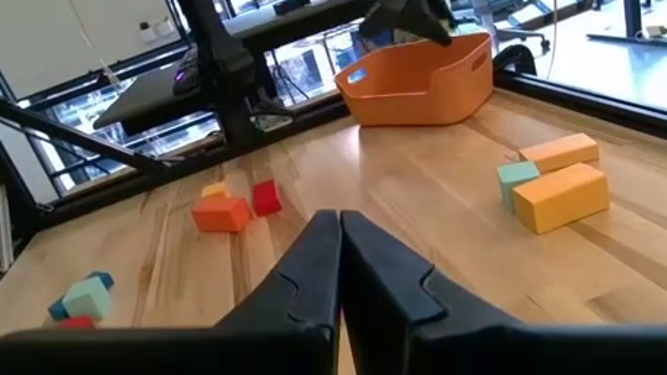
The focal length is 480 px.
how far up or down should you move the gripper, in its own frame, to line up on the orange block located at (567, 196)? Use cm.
down: 10.1 centimeters

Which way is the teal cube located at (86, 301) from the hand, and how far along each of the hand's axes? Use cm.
left: 21.0 centimeters / down: 23.4 centimeters / forward: 26.9 centimeters

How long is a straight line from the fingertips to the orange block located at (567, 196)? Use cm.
30.9 centimeters

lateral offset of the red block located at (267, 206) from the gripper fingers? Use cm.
left: 4.7 centimeters

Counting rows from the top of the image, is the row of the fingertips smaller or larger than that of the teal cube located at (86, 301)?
smaller

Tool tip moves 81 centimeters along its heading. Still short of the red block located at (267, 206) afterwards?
no

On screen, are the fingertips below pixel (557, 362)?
no

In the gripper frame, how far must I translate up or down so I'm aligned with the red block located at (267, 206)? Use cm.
down: 19.5 centimeters

